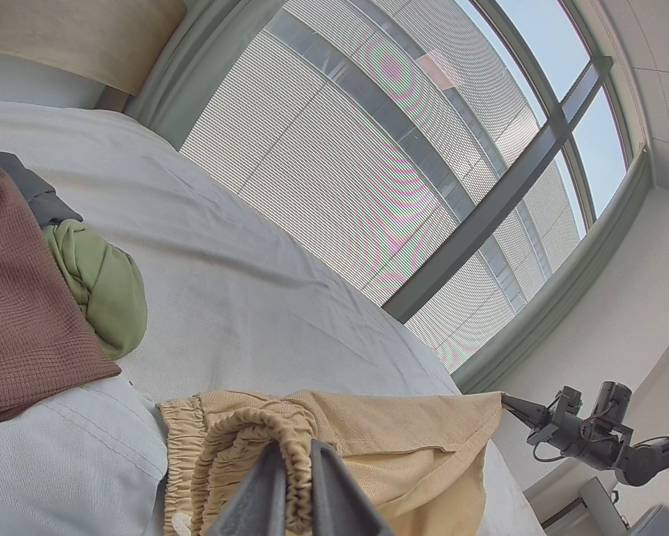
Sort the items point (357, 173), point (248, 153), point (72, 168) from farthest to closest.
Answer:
1. point (357, 173)
2. point (248, 153)
3. point (72, 168)

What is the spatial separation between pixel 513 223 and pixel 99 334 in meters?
1.78

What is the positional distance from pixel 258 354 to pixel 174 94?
3.290ft

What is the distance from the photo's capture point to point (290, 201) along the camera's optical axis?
3.763 ft

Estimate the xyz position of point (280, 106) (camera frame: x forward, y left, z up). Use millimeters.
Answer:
(994, 202, 675)

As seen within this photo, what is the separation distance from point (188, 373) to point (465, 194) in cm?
153.0

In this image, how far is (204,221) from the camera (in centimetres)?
48.3

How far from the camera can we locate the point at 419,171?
1.25 metres

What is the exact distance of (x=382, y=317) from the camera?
1113 millimetres

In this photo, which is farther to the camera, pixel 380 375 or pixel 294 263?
pixel 294 263

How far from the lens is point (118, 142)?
480mm

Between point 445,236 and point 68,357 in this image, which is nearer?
point 68,357

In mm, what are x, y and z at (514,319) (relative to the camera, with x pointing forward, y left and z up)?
(1581, -1221, -305)

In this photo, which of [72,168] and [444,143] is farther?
[444,143]

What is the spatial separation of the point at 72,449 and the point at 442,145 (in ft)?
4.94

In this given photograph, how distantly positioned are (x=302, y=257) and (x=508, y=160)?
4.424 feet

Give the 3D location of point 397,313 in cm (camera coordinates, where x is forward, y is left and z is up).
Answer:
(143.5, -35.3, -24.7)

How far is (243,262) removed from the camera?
452mm

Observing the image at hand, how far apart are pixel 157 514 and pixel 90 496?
2.01 inches

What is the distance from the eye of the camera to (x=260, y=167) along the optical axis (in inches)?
41.74

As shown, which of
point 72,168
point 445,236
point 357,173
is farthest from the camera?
point 445,236

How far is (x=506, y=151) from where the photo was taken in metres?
1.33

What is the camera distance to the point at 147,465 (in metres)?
0.09
